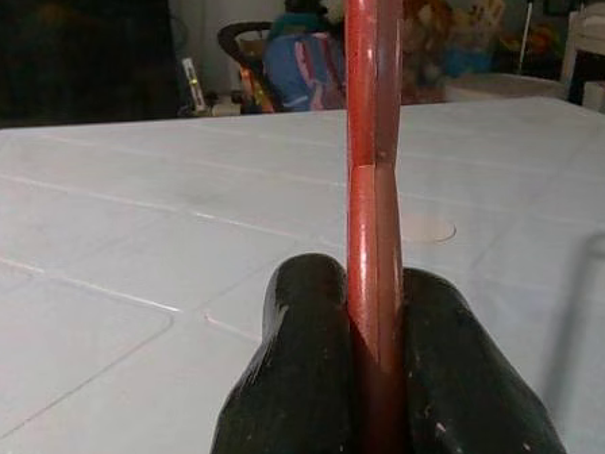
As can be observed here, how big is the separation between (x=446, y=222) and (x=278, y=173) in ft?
0.590

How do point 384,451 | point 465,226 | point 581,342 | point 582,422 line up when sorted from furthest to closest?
1. point 465,226
2. point 581,342
3. point 582,422
4. point 384,451

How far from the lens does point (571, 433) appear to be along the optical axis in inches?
8.84

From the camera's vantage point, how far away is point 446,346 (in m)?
0.067

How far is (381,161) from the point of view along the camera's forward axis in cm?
8.4

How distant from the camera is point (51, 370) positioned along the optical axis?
27.3 centimetres

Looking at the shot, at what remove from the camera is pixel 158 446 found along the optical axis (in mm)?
226

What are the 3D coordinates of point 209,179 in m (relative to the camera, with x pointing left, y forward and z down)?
(0.086, 0.519, -0.044)

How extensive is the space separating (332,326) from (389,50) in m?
0.047

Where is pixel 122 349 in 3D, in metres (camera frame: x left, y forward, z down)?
(0.094, 0.287, 0.064)

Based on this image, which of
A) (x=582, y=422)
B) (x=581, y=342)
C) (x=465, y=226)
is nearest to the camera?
(x=582, y=422)

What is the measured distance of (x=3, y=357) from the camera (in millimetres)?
283

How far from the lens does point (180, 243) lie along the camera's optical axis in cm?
39.9

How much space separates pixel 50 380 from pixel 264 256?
15.7 centimetres

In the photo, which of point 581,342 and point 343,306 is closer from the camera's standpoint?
point 343,306

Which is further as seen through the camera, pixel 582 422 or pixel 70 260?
pixel 70 260

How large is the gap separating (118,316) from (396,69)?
0.266m

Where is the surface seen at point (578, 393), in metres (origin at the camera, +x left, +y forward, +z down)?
(-0.130, 0.246, 0.078)

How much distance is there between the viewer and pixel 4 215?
1.483ft

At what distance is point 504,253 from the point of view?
1.227 ft

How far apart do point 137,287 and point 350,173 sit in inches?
11.18

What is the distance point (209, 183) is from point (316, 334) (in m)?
0.453

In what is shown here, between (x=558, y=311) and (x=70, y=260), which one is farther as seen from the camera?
(x=70, y=260)
